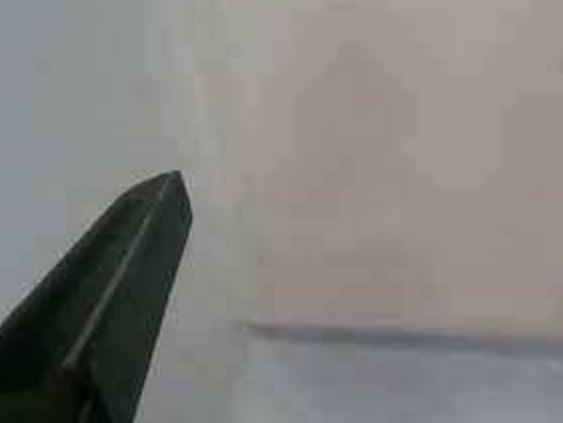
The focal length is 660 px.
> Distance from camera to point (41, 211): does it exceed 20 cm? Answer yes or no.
yes
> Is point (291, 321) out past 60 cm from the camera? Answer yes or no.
yes
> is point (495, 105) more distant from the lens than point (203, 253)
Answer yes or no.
no
